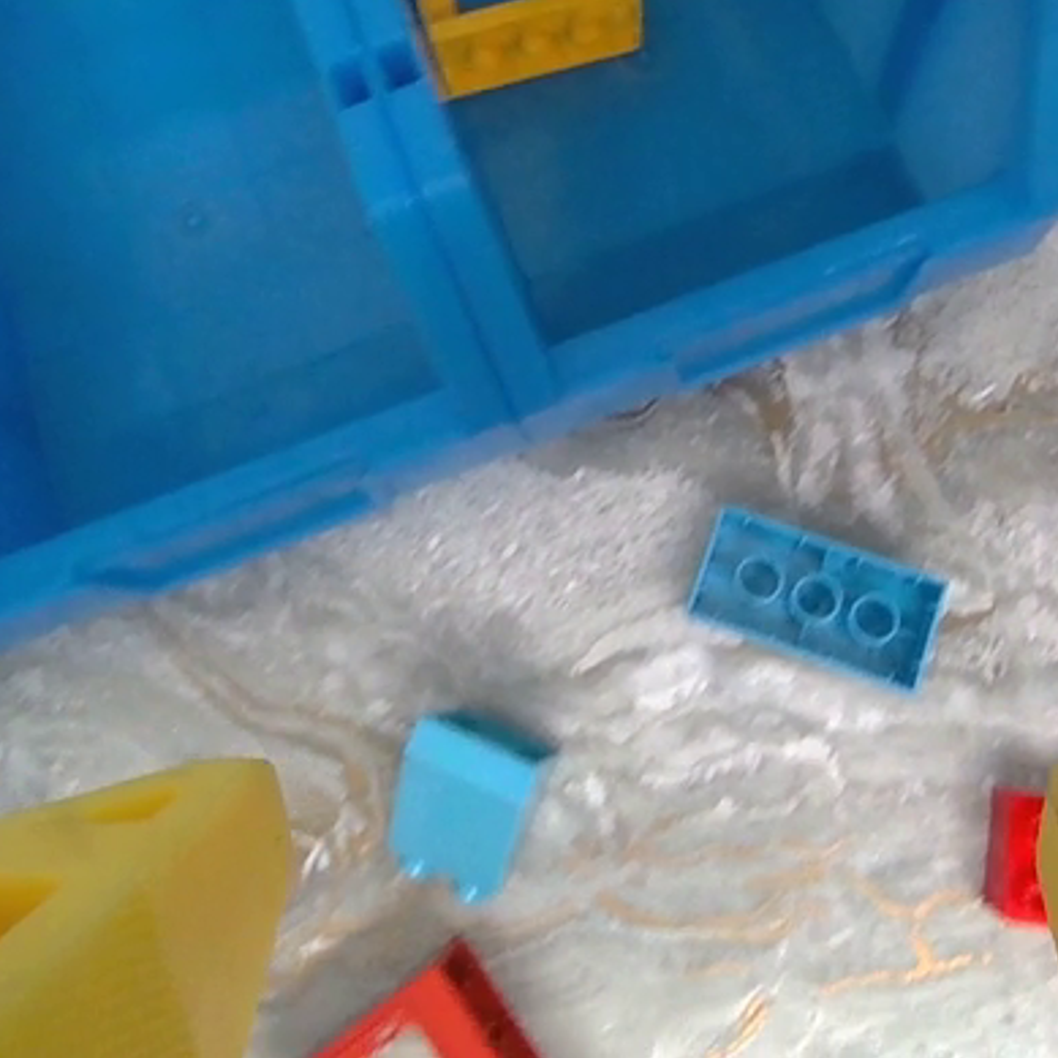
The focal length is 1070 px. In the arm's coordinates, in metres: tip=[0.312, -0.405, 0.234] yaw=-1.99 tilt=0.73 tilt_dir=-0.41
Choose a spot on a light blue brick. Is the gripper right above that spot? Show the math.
Light blue brick: at (817, 599)
Going straight down, the gripper lands at: (666, 761)
Gap right in the image ~ 0.040 m
Gap up in the image ~ 0.042 m
Image right, in the arm's axes = (cos(yaw), sin(yaw)) = (cos(-1.99), sin(-1.99)) = (-0.407, -0.913)
Image up, in the arm's axes = (-sin(yaw), cos(yaw)) = (0.913, -0.407)
Move = gap right * image right + gap up * image up = 0.040 * (-0.407, -0.913) + 0.042 * (0.913, -0.407) = (0.022, -0.054) m
Goal = tip + move = (0.312, -0.405) + (0.022, -0.054) = (0.334, -0.459) m
Length of the move = sqrt(0.022**2 + (-0.054)**2) = 0.058 m
Lined up (within 0.02 m)? 0.058 >= 0.02, so no
